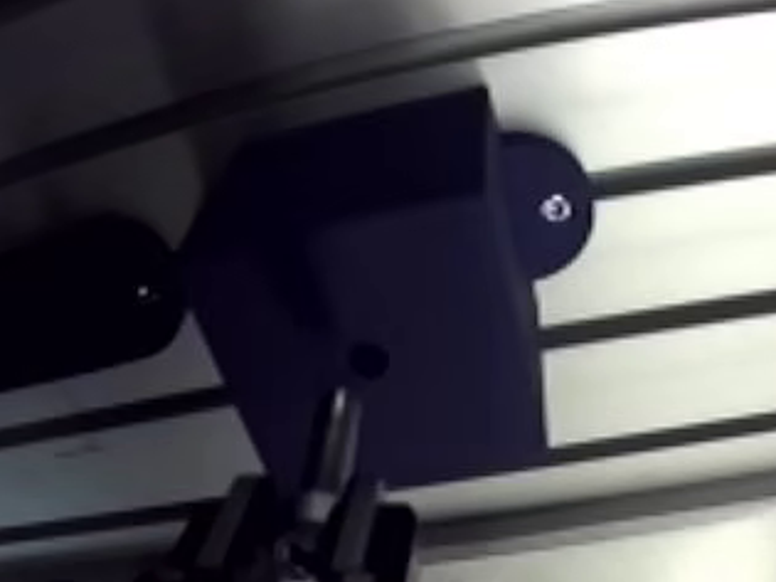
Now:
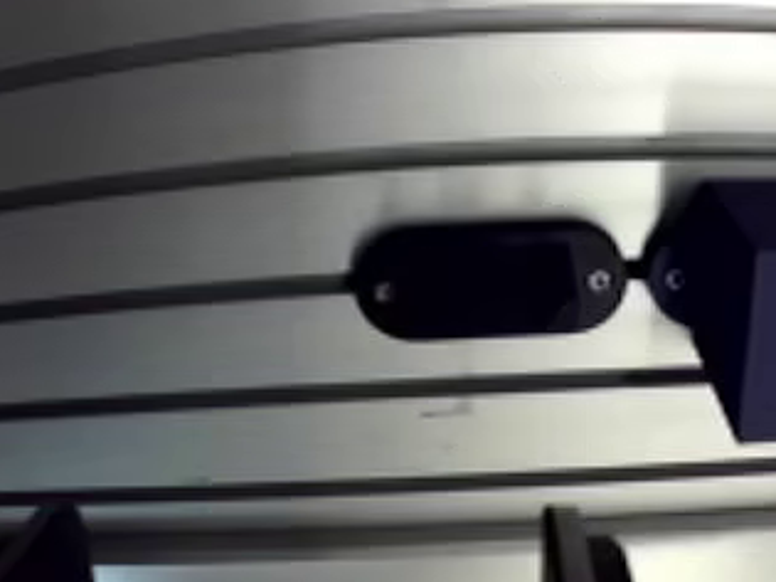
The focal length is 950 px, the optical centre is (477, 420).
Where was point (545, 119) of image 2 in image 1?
[33, 123]
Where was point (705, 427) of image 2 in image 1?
hidden
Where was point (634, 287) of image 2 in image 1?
hidden
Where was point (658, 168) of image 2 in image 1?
[188, 139]
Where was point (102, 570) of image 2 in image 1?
out of view
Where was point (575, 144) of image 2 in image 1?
[87, 137]
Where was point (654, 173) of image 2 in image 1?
[185, 146]
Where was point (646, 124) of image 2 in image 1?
[151, 95]
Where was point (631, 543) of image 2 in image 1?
hidden
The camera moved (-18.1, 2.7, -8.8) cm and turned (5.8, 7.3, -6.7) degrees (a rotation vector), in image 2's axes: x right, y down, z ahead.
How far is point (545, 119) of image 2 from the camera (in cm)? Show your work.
In image 1: (33, 123)
Lens distortion: too large to triangulate
Estimated depth ≈ 33.2 cm
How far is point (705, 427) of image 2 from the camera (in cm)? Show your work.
In image 1: hidden, so can't triangulate
Estimated depth ≈ 40.8 cm
